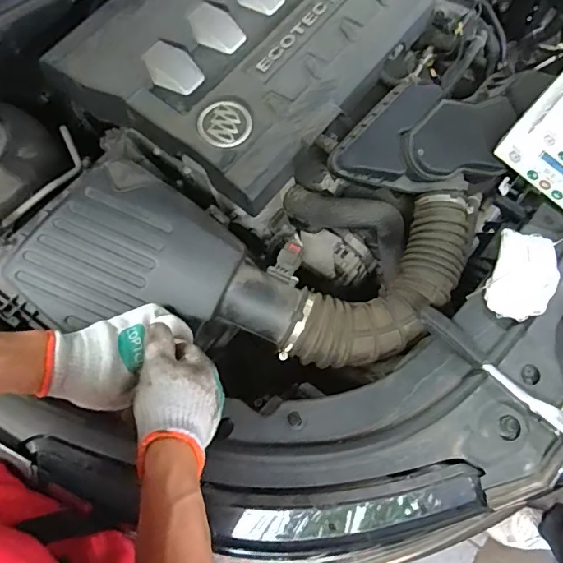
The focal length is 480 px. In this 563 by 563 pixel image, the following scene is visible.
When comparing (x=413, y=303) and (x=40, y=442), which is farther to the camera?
(x=413, y=303)

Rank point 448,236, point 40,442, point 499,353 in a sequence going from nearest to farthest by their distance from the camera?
point 40,442 < point 499,353 < point 448,236

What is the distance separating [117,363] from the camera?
52.8 cm

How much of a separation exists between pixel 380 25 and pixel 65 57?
17.75 inches

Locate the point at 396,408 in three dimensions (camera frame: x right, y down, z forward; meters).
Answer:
(0.146, 0.160, 0.595)

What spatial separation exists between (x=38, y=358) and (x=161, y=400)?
0.149 meters

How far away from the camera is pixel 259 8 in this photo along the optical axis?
0.742 m

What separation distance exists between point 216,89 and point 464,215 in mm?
395

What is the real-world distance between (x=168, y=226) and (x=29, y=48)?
376 mm

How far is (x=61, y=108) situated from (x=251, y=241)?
0.438 meters

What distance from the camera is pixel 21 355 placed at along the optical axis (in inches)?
19.60

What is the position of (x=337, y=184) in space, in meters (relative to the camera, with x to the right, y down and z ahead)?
(0.091, -0.154, 0.775)

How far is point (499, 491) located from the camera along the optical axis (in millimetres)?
583

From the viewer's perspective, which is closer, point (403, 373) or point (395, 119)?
point (403, 373)

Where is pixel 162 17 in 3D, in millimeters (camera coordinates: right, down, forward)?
(-166, -375, 728)

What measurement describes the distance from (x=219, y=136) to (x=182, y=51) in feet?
0.484

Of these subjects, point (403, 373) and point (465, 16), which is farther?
point (465, 16)

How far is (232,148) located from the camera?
67.4cm

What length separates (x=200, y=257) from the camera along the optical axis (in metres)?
0.624

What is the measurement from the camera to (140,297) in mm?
623

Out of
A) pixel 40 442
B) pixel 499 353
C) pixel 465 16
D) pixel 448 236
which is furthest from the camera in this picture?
pixel 465 16

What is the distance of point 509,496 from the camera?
1.925 feet

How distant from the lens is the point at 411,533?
57.0 cm
